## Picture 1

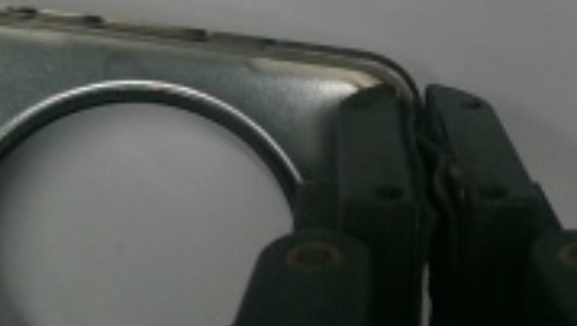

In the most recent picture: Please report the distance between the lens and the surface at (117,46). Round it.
10 centimeters
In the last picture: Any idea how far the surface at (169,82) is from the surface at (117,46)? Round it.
1 centimeter
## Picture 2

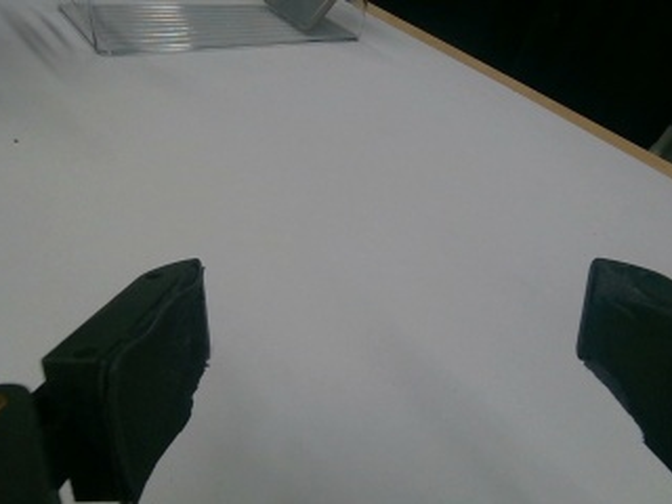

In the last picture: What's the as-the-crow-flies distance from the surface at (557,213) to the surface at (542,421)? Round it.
16 centimeters
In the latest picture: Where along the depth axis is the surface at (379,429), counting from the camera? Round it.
16 centimeters
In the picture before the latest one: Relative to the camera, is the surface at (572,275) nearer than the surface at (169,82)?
yes
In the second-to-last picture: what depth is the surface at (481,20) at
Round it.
11 centimeters
